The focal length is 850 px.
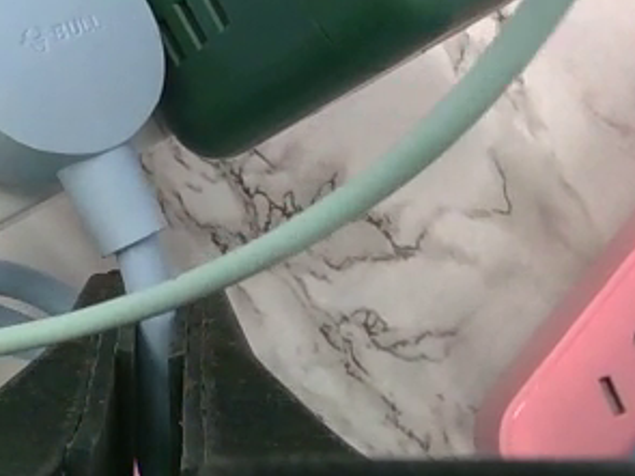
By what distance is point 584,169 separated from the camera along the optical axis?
0.238 meters

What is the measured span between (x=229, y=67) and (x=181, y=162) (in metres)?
0.113

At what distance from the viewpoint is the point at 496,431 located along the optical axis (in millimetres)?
179

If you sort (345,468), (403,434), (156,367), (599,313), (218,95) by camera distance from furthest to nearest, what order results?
(403,434), (599,313), (218,95), (156,367), (345,468)

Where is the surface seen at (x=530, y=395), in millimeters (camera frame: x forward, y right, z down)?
(177, 42, 31)

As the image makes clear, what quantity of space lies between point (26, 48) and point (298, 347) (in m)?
0.136

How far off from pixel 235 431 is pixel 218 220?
15.6cm

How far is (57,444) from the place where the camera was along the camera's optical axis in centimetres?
7.7

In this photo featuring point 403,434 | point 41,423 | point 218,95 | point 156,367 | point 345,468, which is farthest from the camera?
point 403,434

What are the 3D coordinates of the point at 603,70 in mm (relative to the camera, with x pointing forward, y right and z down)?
(241, 77, -46)

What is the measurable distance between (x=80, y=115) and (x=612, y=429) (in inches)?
4.75

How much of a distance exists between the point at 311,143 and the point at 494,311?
6.6 centimetres

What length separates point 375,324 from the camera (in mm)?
233

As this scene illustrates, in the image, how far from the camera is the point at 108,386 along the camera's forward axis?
0.094 meters

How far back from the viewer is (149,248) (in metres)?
0.122

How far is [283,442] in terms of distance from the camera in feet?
0.265

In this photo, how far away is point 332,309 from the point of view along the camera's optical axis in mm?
233

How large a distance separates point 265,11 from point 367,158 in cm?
12.0

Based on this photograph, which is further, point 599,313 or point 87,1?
point 599,313

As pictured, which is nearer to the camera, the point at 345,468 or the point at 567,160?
the point at 345,468

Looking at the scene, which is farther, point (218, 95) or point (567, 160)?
point (567, 160)

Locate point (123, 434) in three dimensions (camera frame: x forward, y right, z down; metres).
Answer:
(0.081, -0.019, 0.019)

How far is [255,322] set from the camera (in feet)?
0.762
